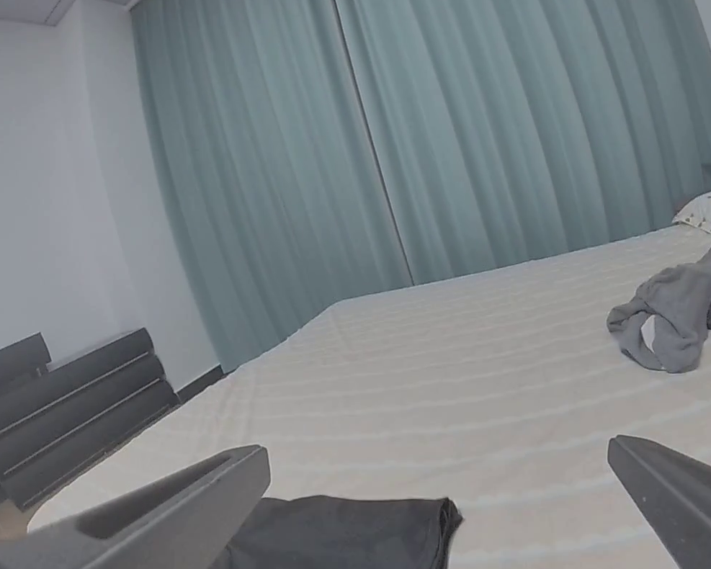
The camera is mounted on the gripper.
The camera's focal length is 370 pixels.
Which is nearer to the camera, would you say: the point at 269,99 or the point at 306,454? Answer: point at 306,454
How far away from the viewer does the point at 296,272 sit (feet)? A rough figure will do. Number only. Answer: 7
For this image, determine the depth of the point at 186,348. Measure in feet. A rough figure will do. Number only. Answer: 8
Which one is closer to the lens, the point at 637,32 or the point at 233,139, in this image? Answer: point at 637,32
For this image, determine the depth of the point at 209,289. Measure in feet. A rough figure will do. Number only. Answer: 8
